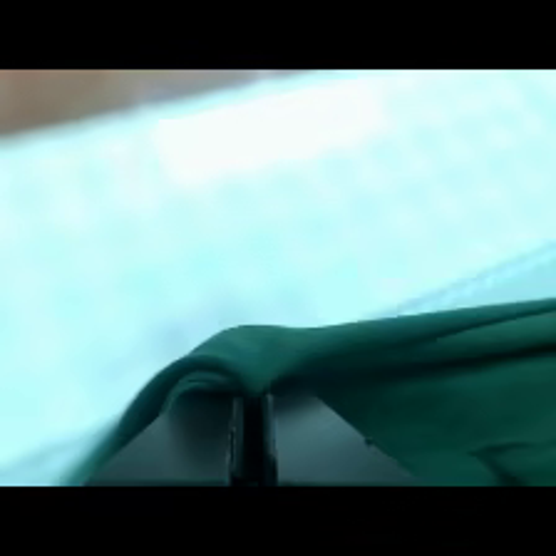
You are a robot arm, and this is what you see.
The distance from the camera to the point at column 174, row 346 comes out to 62 cm.
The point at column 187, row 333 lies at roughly 63 cm from the camera.
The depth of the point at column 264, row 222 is 70 cm.
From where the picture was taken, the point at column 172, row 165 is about 71 cm away.
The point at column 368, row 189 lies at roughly 75 cm from the camera.
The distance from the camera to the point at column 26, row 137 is 67 cm.
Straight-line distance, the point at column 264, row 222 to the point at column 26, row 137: 29 cm.
